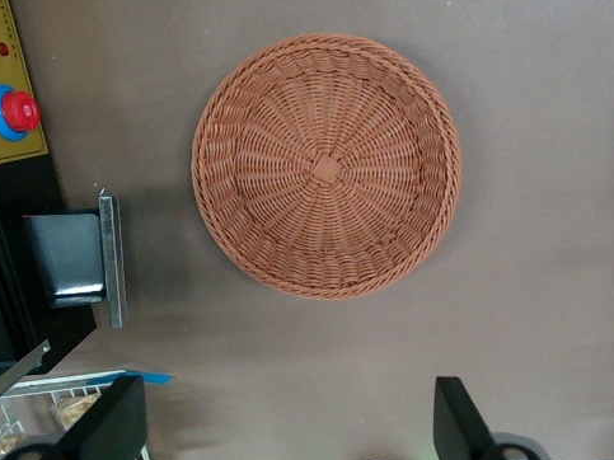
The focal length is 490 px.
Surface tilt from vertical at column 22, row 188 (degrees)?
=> 5°
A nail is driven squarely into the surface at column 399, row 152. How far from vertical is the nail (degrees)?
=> 2°
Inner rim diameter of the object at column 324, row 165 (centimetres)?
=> 27.3 centimetres
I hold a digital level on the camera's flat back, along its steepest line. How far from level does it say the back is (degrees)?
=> 19°
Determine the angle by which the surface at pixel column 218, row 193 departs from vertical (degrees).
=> 33°
